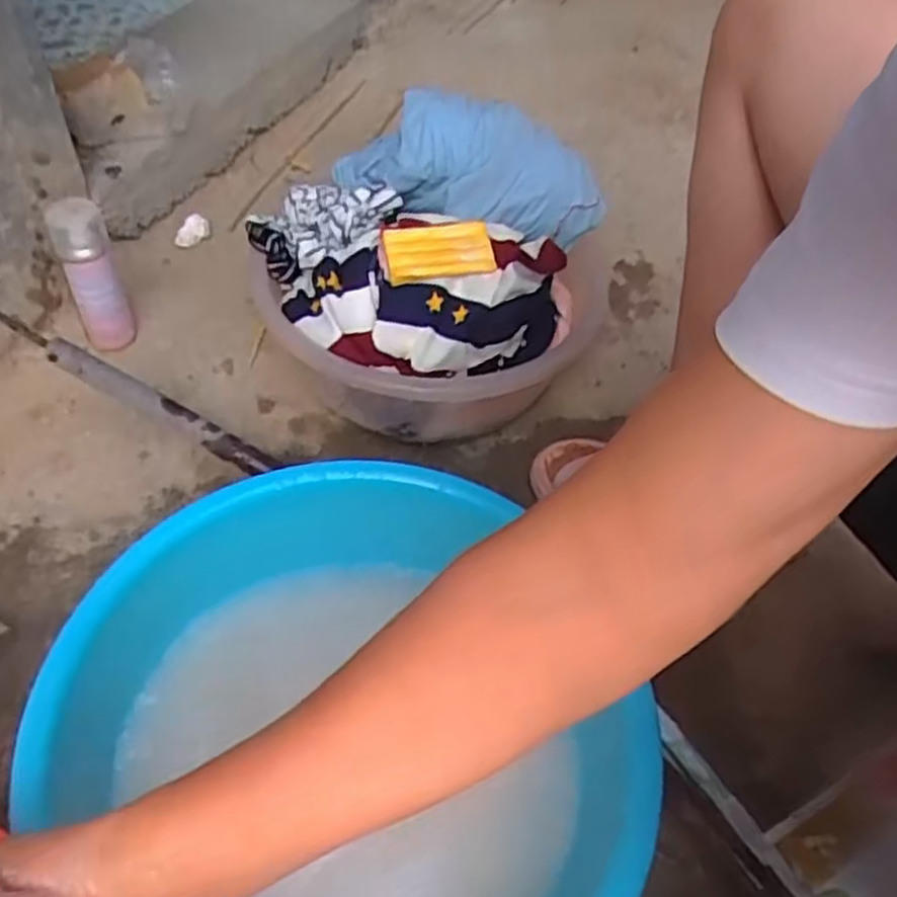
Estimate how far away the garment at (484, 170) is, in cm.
78.5
